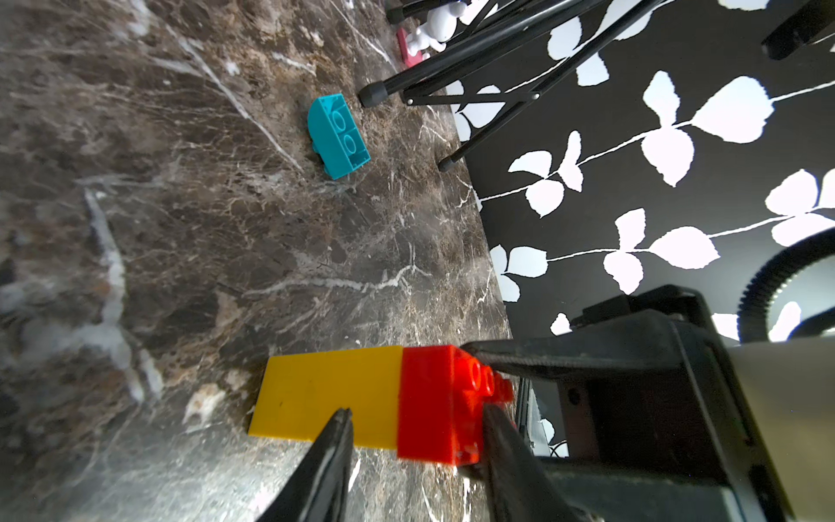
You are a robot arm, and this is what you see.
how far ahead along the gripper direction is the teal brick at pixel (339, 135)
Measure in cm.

16.3 centimeters

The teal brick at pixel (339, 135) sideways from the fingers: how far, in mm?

52 millimeters left

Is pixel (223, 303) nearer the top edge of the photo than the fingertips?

yes

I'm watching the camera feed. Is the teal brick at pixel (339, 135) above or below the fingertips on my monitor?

above

